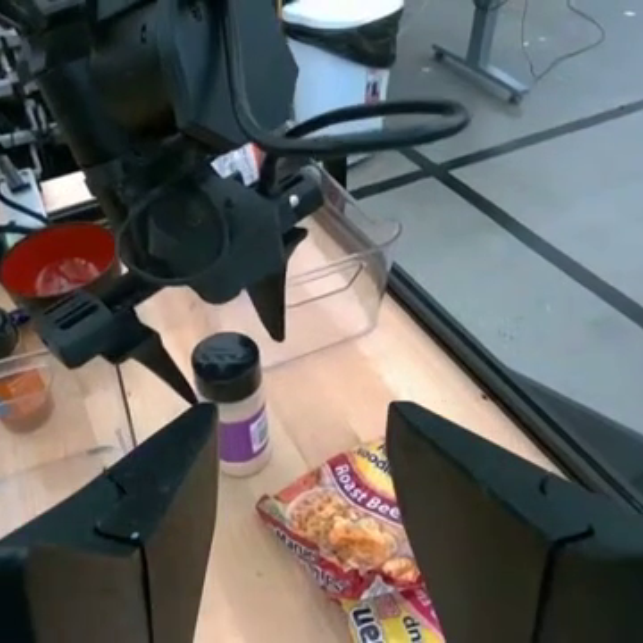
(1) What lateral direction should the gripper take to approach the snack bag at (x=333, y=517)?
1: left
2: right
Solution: 2
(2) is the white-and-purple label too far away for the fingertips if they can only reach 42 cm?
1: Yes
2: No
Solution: 2
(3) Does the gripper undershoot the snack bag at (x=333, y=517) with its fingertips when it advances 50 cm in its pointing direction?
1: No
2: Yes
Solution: 1
